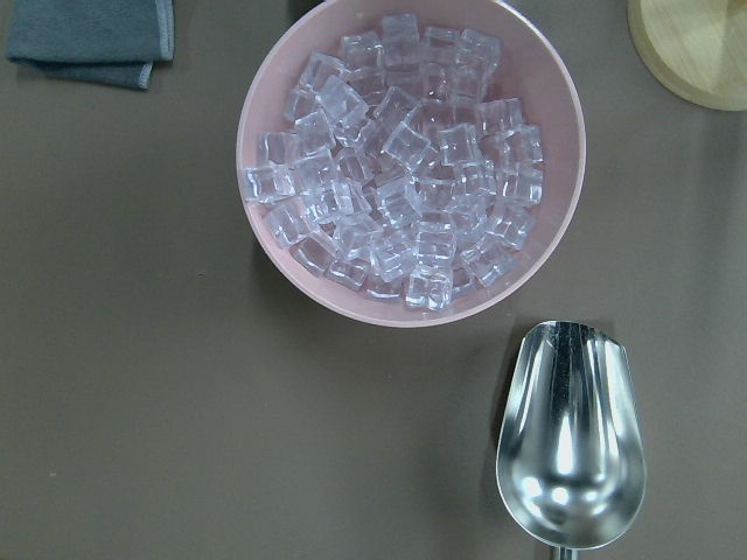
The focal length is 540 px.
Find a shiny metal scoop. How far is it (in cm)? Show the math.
Position in the image: (569, 466)
Opposite edges: (498, 449), (637, 429)
Size in pixels = sqrt((637 - 498)^2 + (449 - 429)^2) = 140 px
Actual size ≈ 9.4 cm
Distance = focal length * actual size / size in pixels = 540 * 9.4 / 140 = 36.3 cm
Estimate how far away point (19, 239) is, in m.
0.43
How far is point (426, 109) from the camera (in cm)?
36.3
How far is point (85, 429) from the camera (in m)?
0.43
